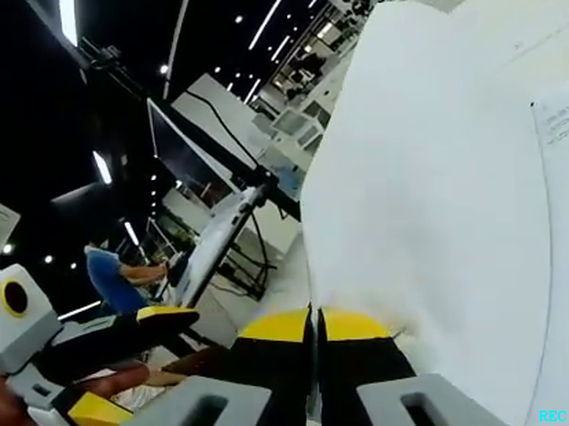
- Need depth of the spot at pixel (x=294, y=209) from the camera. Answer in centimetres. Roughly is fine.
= 69
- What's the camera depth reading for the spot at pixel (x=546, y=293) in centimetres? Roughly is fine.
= 11
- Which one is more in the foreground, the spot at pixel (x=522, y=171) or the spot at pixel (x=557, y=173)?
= spot at pixel (x=557, y=173)
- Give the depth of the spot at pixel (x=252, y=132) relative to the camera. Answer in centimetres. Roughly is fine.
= 446
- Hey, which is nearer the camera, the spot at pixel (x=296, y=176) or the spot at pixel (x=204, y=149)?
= spot at pixel (x=204, y=149)
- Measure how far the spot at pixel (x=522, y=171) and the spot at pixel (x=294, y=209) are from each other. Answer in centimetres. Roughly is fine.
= 55
